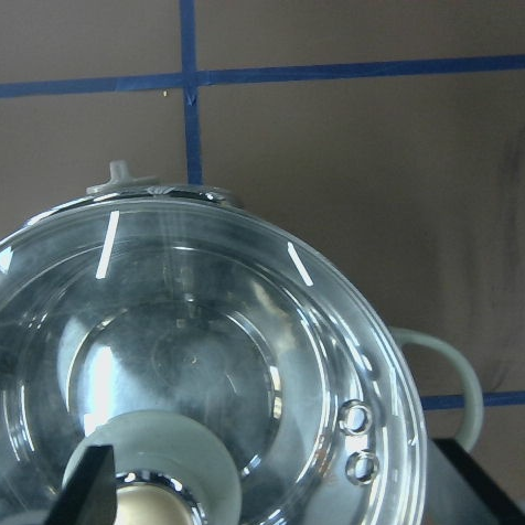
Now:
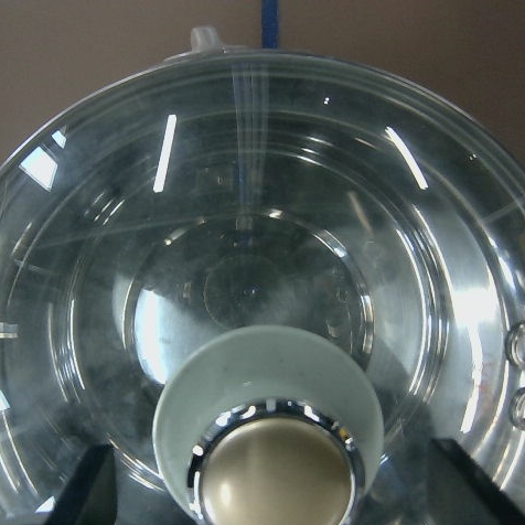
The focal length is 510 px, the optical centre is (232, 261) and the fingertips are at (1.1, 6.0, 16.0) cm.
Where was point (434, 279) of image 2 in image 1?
[329, 357]
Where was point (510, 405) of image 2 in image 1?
[345, 466]
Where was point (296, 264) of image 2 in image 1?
[214, 340]
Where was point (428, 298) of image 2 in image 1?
[326, 372]
